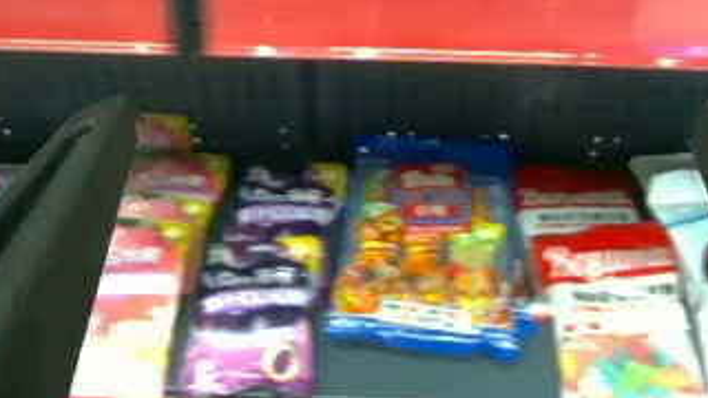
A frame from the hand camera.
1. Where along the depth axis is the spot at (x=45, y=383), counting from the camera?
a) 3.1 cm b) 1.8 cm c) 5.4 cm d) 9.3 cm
d)
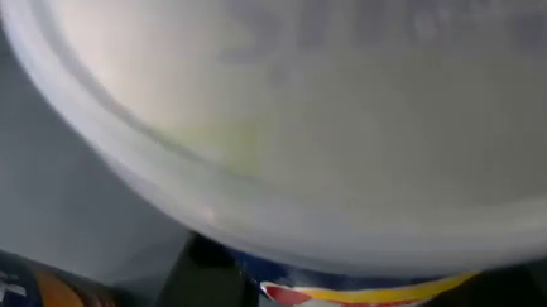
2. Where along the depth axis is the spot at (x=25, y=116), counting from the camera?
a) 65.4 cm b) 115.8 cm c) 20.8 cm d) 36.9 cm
d)
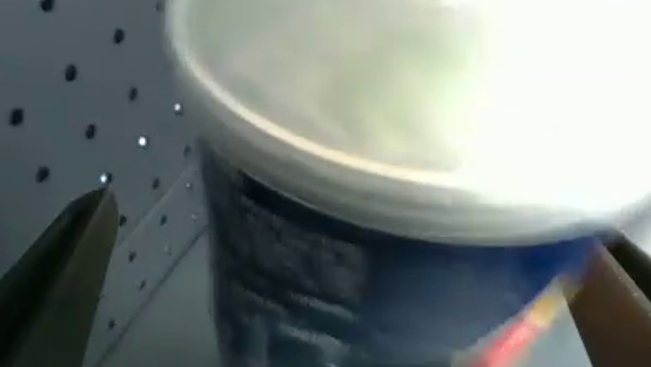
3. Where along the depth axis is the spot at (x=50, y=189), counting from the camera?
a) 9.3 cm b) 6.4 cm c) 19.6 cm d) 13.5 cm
c)
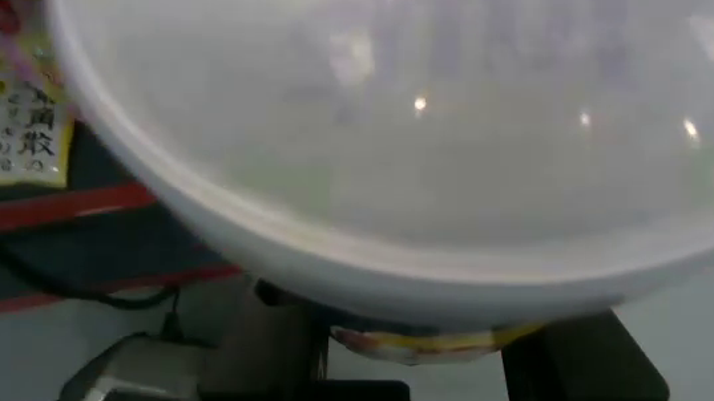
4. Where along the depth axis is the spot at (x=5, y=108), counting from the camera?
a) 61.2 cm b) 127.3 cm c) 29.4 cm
a)
